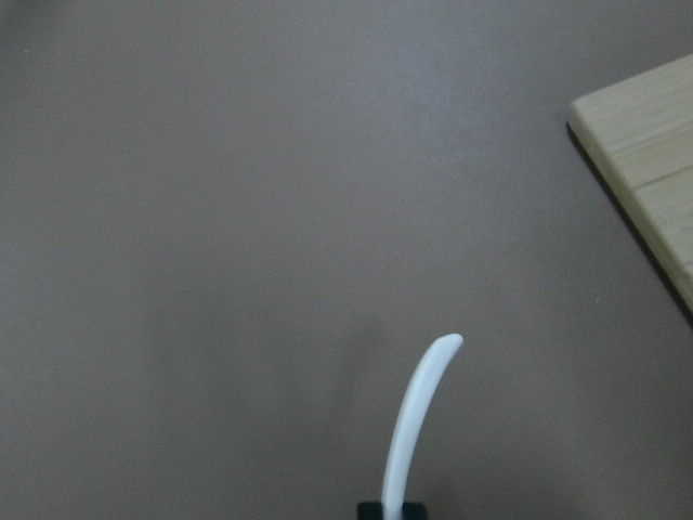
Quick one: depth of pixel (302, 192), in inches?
12.4
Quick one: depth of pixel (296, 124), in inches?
13.2
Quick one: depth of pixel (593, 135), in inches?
10.5
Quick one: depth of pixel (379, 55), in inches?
13.5
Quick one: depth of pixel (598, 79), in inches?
11.7
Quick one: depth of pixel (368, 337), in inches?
10.6
